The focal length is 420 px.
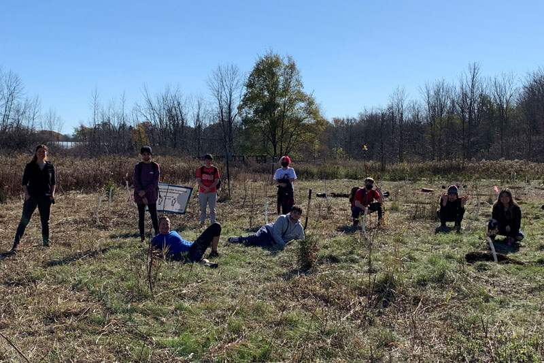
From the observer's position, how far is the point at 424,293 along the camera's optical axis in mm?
4637

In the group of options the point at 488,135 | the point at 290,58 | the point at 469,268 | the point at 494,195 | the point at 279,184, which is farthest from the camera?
the point at 488,135

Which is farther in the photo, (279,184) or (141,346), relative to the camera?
(279,184)

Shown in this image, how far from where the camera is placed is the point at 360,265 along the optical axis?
19.1 feet

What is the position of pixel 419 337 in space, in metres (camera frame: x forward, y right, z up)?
(3.57, 1.26, -1.33)

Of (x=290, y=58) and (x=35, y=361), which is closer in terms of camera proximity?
(x=35, y=361)

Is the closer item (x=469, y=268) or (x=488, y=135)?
(x=469, y=268)

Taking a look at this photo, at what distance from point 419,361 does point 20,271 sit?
4853mm

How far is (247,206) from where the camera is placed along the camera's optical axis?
1182 cm

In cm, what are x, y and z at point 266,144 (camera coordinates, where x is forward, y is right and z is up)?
(3841, -47, 338)

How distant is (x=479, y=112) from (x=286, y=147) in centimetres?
2026

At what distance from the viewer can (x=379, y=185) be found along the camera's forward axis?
18.3 meters

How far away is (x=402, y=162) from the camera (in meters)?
30.6

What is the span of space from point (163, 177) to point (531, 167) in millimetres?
19507

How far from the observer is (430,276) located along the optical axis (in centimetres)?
515

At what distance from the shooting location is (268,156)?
39844 mm

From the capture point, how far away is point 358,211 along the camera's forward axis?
29.6ft

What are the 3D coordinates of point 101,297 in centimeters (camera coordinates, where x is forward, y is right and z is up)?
(455, -186, -127)

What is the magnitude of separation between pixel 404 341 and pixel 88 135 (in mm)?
46758

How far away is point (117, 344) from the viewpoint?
138 inches

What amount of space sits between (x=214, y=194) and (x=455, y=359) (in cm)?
638

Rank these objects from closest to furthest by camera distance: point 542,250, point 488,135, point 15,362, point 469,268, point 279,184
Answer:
1. point 15,362
2. point 469,268
3. point 542,250
4. point 279,184
5. point 488,135

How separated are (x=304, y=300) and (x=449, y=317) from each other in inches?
56.6
